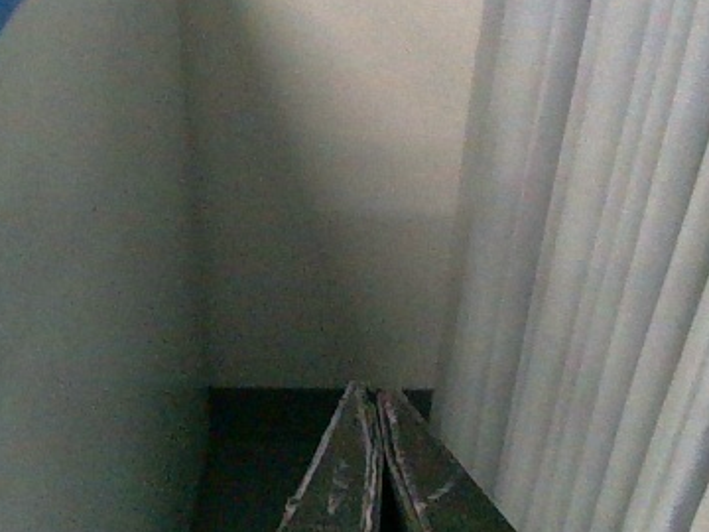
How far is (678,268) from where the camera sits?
414 millimetres

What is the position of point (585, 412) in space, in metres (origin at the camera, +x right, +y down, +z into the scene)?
(0.159, 0.101, 0.555)

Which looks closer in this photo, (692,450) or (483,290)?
(692,450)

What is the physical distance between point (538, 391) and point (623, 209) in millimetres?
200

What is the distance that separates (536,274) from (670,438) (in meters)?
0.239

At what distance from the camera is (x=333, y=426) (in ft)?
0.287

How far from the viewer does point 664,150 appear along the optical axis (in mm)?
414

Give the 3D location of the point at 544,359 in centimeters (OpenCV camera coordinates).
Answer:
(14.6, 7.2, 62.1)

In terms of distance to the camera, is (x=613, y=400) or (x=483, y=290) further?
(x=483, y=290)

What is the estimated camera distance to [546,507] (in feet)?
2.074

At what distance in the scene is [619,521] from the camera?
1.698 ft

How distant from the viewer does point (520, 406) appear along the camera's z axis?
68.3 cm

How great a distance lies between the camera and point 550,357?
607 mm

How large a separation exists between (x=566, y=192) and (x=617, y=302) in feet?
0.373

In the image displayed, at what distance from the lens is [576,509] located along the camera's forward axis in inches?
22.60

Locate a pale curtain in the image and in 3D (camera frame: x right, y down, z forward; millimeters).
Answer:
[698, 190], at (168, -37, 393)

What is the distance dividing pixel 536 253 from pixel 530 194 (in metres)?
0.052

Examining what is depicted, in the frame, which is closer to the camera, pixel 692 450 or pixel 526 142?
pixel 692 450
